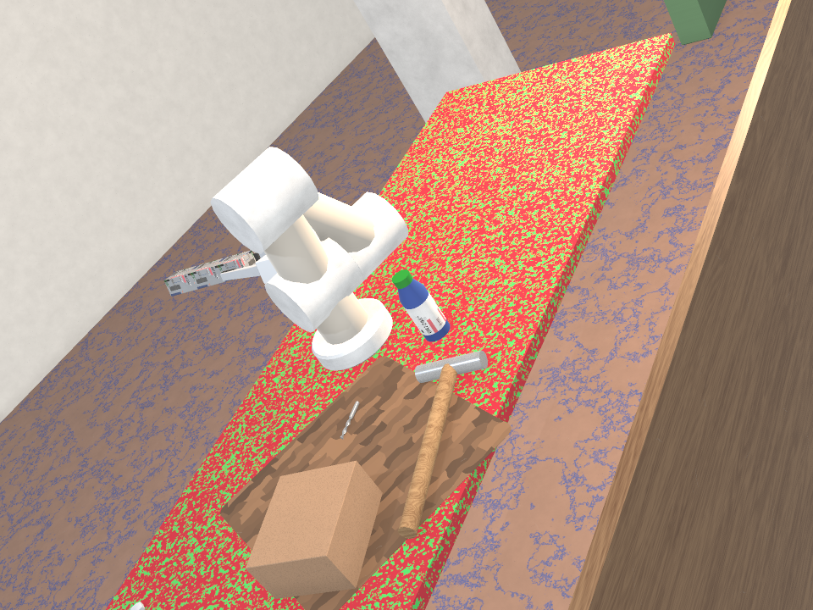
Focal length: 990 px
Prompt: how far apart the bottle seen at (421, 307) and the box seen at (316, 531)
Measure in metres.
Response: 0.42 m.

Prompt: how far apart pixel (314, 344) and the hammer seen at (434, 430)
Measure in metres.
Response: 0.38 m.

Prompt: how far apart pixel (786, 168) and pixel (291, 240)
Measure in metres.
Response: 0.73 m.

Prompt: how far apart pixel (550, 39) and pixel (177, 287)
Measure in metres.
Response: 2.82 m.

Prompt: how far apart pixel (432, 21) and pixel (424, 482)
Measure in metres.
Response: 1.74 m.

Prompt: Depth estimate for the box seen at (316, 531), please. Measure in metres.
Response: 1.25 m.

